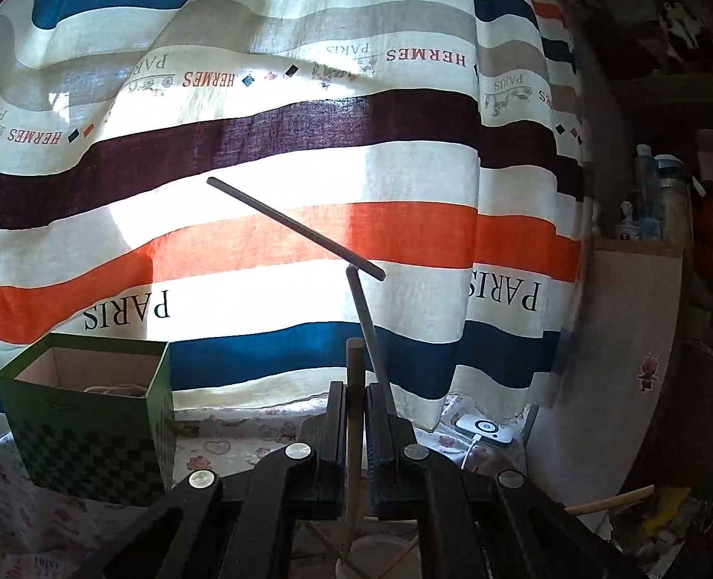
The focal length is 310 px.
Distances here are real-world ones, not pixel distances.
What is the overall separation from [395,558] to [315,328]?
0.31m

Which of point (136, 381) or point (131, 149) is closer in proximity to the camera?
point (131, 149)

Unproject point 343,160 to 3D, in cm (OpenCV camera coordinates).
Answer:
(-1.4, -14.5, 32.8)

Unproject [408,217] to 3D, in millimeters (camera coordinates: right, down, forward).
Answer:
(52, -73, 306)

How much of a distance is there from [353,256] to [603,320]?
1.203ft

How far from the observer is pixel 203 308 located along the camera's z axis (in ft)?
1.13

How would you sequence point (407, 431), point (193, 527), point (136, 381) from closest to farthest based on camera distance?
point (193, 527) → point (407, 431) → point (136, 381)

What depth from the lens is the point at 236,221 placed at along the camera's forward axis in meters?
0.34

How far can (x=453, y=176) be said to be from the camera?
287mm

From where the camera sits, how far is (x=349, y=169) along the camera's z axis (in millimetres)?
330

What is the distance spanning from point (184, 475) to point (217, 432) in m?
0.09

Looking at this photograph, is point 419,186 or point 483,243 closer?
point 419,186

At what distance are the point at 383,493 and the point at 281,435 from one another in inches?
14.31

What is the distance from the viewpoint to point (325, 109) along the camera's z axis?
314mm

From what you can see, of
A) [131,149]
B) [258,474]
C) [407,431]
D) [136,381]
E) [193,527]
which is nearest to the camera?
[193,527]

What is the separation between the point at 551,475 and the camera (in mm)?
364

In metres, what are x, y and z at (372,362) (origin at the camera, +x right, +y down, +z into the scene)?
(0.018, 0.079, 0.332)

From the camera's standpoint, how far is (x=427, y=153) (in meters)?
0.29

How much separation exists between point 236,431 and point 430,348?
0.27 metres

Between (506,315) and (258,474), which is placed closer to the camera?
(258,474)

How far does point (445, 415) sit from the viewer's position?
46.8cm

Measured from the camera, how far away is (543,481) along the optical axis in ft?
1.23

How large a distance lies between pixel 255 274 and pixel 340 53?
0.29m
